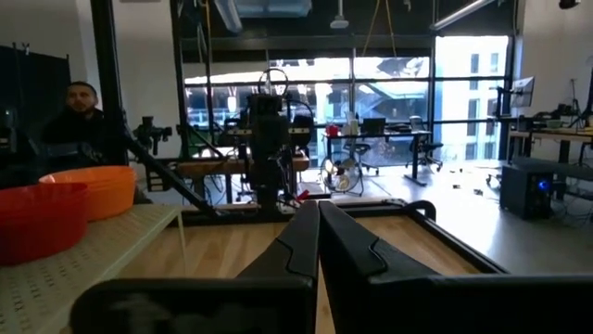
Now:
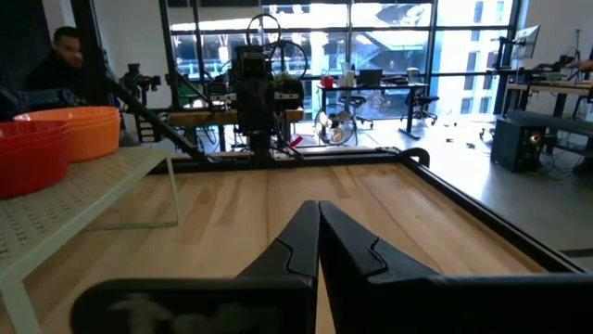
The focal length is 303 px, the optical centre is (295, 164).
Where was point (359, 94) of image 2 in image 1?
[363, 141]
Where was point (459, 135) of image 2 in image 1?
[465, 182]
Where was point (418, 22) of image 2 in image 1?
[417, 73]
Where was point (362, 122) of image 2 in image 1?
[368, 169]
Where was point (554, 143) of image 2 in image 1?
[564, 189]
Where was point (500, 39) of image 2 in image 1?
[498, 89]
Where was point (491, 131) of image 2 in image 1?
[498, 177]
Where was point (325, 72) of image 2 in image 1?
[330, 120]
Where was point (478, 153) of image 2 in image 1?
[486, 199]
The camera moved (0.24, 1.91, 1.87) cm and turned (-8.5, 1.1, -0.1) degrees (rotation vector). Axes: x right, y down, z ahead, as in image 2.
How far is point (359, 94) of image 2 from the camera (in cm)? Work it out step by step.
Same point in image 1: (363, 141)
Lens distortion: small
Without the rotation = (363, 141) rotated by (8.5, -1.1, 0.1) degrees = (358, 95)
Shift in x = 358 - 359 = -1 px, too small to triangulate
Estimated depth ~ 464.6 cm
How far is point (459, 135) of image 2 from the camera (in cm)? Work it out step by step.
Same point in image 1: (465, 182)
Lens distortion: small
Without the rotation = (465, 182) rotated by (8.5, -1.1, 0.1) degrees = (458, 137)
Shift in y = 137 - 135 = 2 px, too small to triangulate
Estimated depth ~ 446.4 cm
